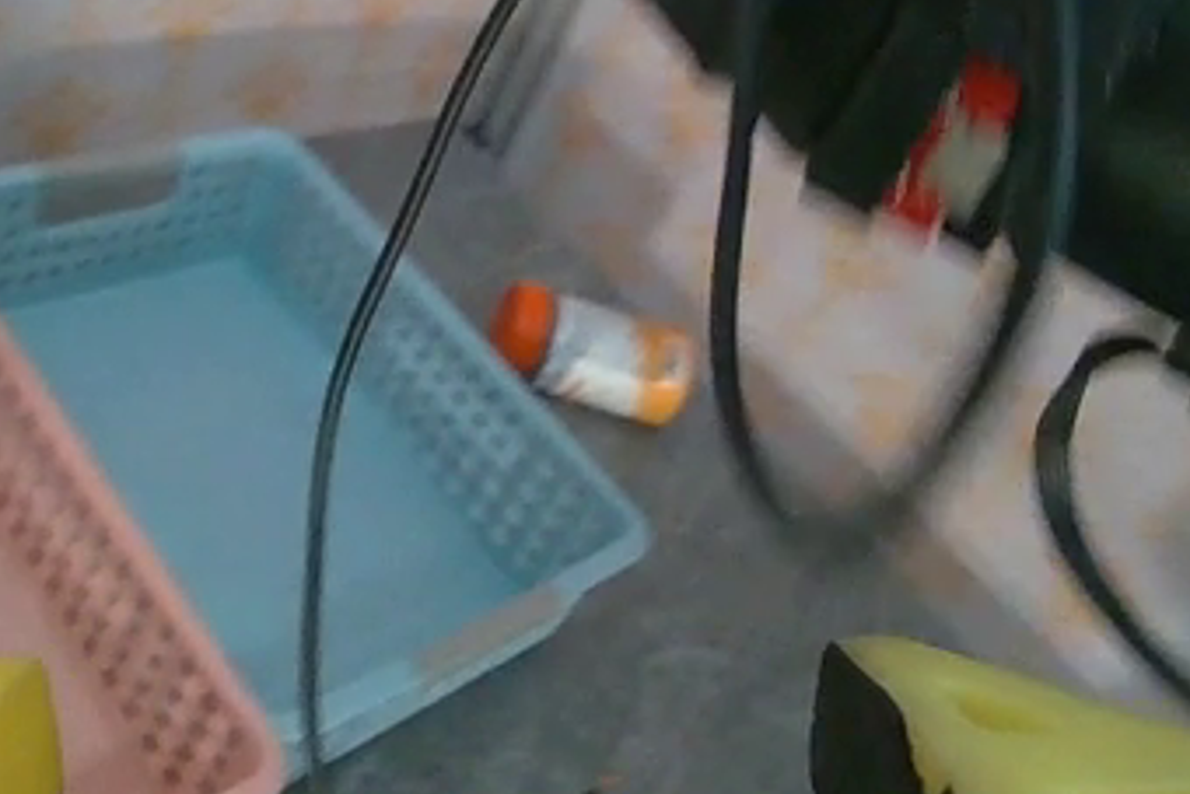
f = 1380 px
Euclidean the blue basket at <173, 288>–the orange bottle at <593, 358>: 22.7cm
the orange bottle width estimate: 5.1cm
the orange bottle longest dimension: 11.2cm
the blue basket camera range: 72.1cm
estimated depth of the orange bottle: 74.2cm
